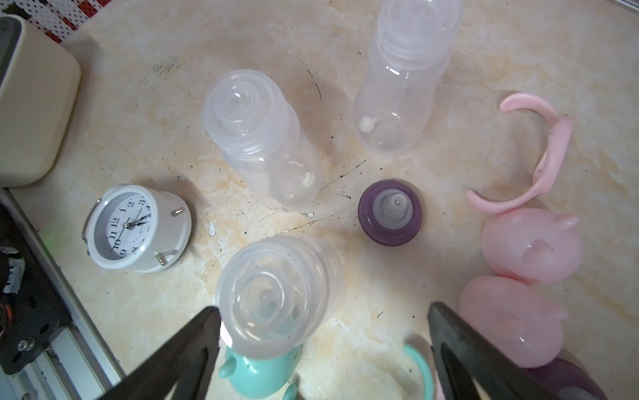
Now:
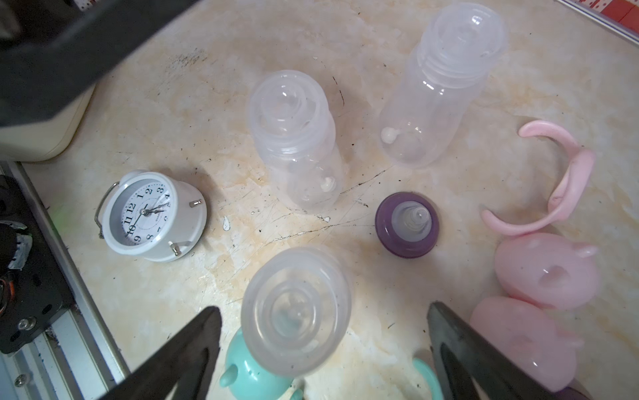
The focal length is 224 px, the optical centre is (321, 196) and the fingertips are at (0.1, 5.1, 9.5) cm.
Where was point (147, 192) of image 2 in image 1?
[129, 205]
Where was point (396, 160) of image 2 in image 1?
[376, 149]
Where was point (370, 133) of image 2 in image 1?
[348, 124]
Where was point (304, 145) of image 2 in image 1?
[264, 144]
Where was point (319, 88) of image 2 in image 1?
[273, 85]
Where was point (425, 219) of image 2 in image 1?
[404, 205]
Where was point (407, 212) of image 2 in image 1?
[387, 200]
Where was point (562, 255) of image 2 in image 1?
[544, 229]
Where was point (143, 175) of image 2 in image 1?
[123, 189]
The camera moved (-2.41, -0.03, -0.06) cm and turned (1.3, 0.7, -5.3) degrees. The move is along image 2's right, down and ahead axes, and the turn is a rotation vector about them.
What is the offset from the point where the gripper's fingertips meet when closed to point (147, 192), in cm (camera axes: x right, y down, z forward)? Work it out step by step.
Same point in image 1: (129, 205)
Lens distortion: small
Without the rotation = (129, 205) rotated by (-1.3, -0.7, 5.3) degrees = (124, 192)
Shift in x = 124 - 147 = -23 px
Pixels from centre = 124 - 321 = -197 px
Depth = (focal length · move right - pixels from centre · move ahead) / shift = (224 · (-2.41) - (-197) · (-0.06)) / (-23) = (-539.84 - 11.82) / (-23) = -551.66 / (-23) = 24.0 cm
Right of the camera = (x - centre x) · depth / focal length = (147 - 321) · 24.0 / 224 = -18.6 cm
Down from the camera = (y - centre y) · depth / focal length = (192 - 196) · 24.0 / 224 = -0.4 cm
Offset = (right, down, depth) - fingertips = (-18.6, -0.4, 24.0) - (0.1, 5.1, 9.5) = (-18.7, -5.5, 14.5) cm
Would closing now pinch that exact spot? no
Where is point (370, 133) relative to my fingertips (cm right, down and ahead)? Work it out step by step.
Same point in image 1: (348, 124)
Lens distortion: small
Without the rotation = (348, 124) rotated by (-1.3, -0.7, 5.3) degrees = (351, 132)
Shift in x = 351 - 370 = -19 px
Pixels from centre = 351 - 321 = 30 px
Depth = (focal length · move right - pixels from centre · move ahead) / shift = (224 · (-2.41) - 30 · (-0.06)) / (-19) = (-539.84 - (-1.8)) / (-19) = -538.04 / (-19) = 28.3 cm
Right of the camera ≈ 6.1 cm
Down from the camera ≈ -7.4 cm
Offset = (right, down, depth) - fingertips = (6.1, -7.4, 28.3) - (0.1, 5.1, 9.5) = (6.0, -12.5, 18.8) cm
Would closing now pinch that exact spot? no
